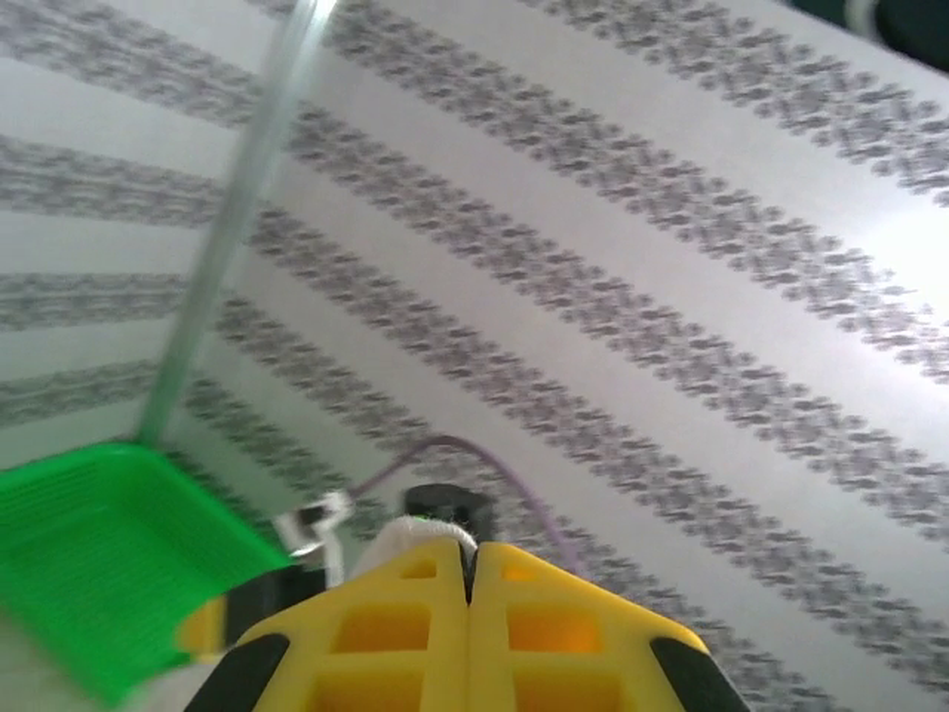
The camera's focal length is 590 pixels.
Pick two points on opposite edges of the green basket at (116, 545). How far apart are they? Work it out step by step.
Actual size ~ 26.0 cm
Opposite edges: (31, 633), (185, 476)
Size in pixels = sqrt((185 - 31)**2 + (633 - 476)**2) = 220 px
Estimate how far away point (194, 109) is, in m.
0.64
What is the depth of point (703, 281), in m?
0.60
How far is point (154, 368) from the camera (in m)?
0.82
